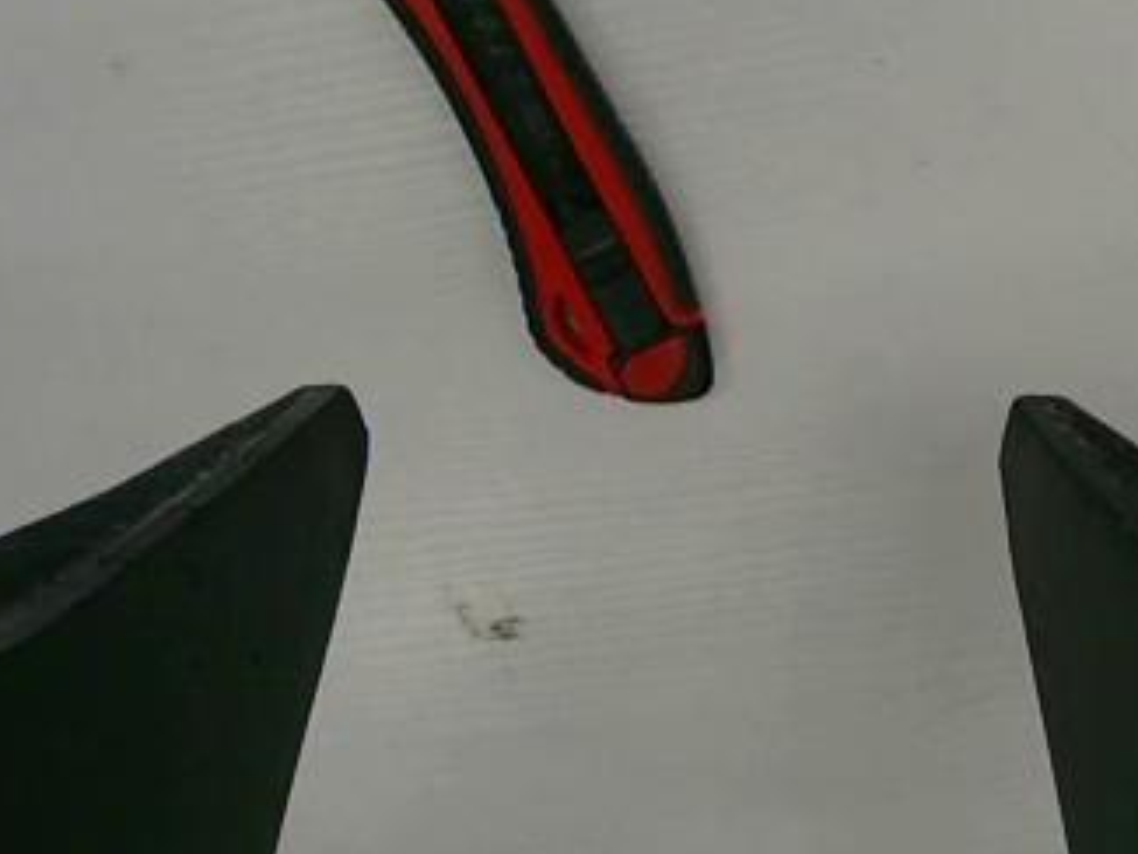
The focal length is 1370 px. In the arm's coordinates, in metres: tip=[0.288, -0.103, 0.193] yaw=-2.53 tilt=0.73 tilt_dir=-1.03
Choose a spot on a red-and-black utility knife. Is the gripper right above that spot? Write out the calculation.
Red-and-black utility knife: pixel (614, 313)
Going straight down, the gripper lands at: (662, 227)
Error right in the picture ≈ -0.011 m
Error up in the picture ≈ -0.019 m
Picture right, in the arm's axes = (cos(yaw), sin(yaw)) = (cos(-2.53), sin(-2.53)) = (-0.819, -0.574)
Picture up, in the arm's axes = (-sin(yaw), cos(yaw)) = (0.574, -0.819)
Move = error right × picture right + error up × picture up = -0.011 × (-0.819, -0.574) + (-0.019) × (0.574, -0.819) = (-0.002, 0.022) m
Target = tip + move = (0.288, -0.103) + (-0.002, 0.022) = (0.286, -0.081) m
Distance to move = √((-0.002)² + 0.022²) = 0.022 m
Lined up (within 0.02 m)? 0.022 ≥ 0.02, so no
